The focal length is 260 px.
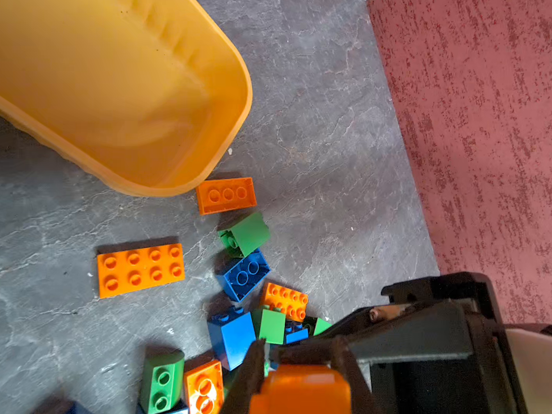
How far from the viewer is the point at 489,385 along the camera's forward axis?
0.100 meters

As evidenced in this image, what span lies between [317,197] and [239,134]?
0.467 ft

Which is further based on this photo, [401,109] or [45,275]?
[401,109]

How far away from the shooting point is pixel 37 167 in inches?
8.36

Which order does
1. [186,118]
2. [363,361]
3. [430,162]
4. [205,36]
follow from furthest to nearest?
[430,162]
[186,118]
[205,36]
[363,361]

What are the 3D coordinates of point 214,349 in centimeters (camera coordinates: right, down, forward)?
(-5.9, 13.0, 26.7)

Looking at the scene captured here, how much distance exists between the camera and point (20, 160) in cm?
20.7

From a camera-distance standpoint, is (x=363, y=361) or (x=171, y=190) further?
(x=171, y=190)

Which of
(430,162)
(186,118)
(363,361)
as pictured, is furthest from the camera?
(430,162)

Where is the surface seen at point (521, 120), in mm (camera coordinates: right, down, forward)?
(483, -160, 477)

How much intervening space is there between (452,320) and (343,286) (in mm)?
300

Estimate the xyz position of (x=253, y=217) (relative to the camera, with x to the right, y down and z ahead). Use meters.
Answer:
(-0.023, 0.010, 0.284)

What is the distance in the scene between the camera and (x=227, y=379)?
0.869 feet

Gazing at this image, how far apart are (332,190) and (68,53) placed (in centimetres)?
33.1

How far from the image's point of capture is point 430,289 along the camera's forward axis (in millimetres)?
142

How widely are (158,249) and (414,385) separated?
21.5cm

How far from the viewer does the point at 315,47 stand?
0.437 m

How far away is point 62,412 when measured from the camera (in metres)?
0.203

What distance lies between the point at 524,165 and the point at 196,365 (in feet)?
2.173

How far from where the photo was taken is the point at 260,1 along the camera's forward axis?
375mm

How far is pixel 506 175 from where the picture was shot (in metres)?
0.520

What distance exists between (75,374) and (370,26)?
70.6 centimetres
